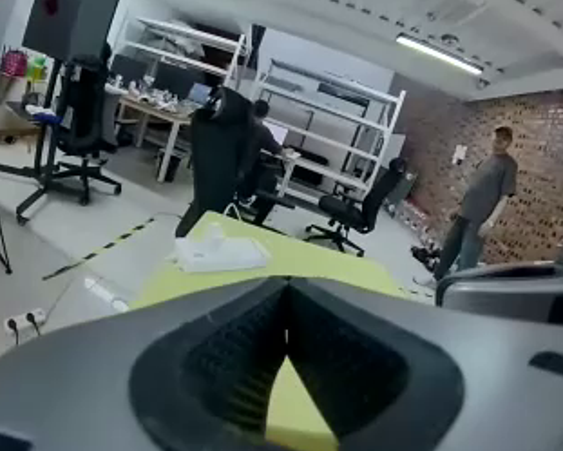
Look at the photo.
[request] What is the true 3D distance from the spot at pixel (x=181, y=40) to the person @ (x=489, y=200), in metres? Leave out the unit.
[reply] 5.02
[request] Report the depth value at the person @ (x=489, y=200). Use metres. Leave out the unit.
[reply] 2.02
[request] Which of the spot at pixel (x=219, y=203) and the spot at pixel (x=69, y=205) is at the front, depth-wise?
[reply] spot at pixel (x=219, y=203)
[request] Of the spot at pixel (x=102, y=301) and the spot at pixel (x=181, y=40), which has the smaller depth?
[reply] spot at pixel (x=102, y=301)
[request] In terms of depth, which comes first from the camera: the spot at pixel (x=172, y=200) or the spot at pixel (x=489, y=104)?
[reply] spot at pixel (x=172, y=200)
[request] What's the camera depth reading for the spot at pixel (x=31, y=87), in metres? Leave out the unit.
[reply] 1.69
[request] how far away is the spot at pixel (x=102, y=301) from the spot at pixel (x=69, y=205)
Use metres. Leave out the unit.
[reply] 0.95
